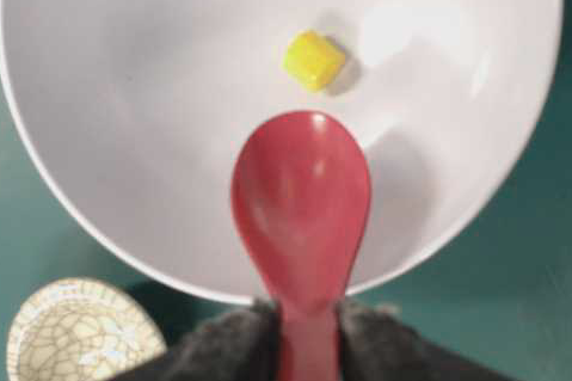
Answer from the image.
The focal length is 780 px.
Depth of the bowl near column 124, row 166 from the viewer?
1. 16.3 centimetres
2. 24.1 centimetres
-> 2. 24.1 centimetres
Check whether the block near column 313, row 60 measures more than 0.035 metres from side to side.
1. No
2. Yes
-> 1. No
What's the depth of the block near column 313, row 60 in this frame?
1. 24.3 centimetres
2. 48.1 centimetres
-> 1. 24.3 centimetres
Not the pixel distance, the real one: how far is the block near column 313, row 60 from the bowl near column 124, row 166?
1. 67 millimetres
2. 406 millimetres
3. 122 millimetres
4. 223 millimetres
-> 1. 67 millimetres
